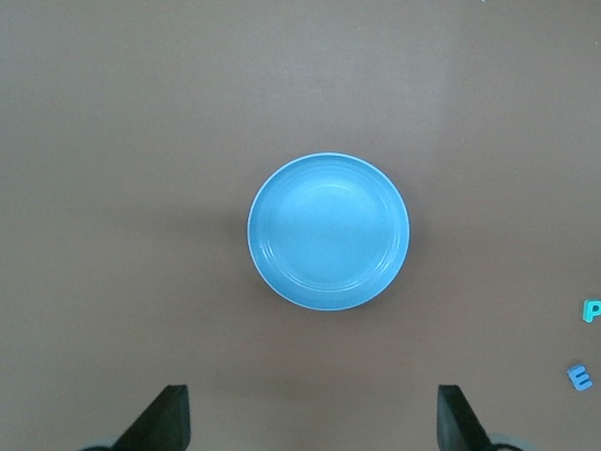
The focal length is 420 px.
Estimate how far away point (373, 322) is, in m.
0.57
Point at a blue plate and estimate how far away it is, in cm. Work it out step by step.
Location: (329, 227)
Edges: (247, 232), (408, 232)
Span in pixels = 408 - 247 = 161 px
Actual span: about 19.7 cm
Depth = focal length * actual span / span in pixels = 420 * 19.7 / 161 = 51.4 cm
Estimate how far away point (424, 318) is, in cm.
57.1
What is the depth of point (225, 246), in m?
0.54
